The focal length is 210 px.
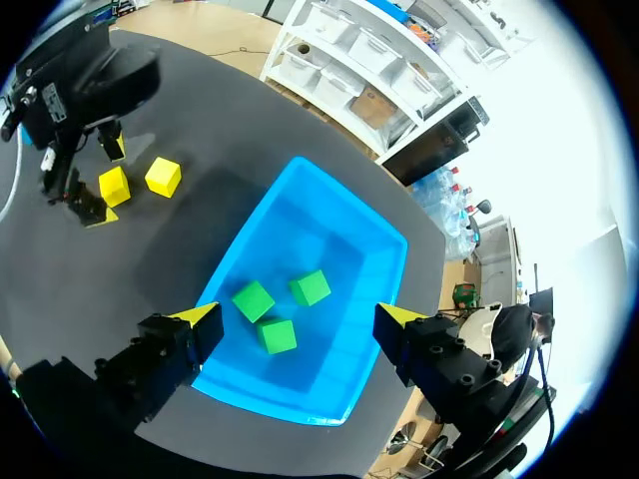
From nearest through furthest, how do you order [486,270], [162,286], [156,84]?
[162,286]
[156,84]
[486,270]

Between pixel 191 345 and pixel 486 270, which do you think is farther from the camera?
pixel 486 270

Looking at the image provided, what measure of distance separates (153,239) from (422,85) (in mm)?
1371

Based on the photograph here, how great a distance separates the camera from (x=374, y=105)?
121.6 cm

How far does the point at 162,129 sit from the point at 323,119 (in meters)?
1.385

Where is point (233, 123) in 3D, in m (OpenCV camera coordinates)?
(-0.108, -0.161, 0.265)

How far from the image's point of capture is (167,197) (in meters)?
0.199

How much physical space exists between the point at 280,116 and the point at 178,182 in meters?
0.196

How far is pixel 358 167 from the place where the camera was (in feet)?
1.146

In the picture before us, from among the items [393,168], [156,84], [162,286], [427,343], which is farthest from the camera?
[393,168]

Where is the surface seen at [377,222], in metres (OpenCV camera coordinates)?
(0.080, -0.013, 0.231)

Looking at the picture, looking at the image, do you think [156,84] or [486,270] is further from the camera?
[486,270]

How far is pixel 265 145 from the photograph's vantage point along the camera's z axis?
0.909 ft

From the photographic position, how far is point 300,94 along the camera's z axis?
4.092 ft

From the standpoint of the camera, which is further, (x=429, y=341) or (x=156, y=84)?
(x=156, y=84)

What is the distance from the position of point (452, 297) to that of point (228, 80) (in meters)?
1.999

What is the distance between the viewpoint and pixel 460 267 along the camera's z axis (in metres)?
1.620

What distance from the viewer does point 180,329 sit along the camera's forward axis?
6.0cm

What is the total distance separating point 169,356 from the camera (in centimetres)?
4.9

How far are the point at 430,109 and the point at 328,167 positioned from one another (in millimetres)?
1347

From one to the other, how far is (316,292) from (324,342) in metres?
0.073

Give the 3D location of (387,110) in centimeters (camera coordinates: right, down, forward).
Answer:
(55.6, -84.7, 119.8)

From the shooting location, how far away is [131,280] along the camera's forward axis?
15.9 centimetres
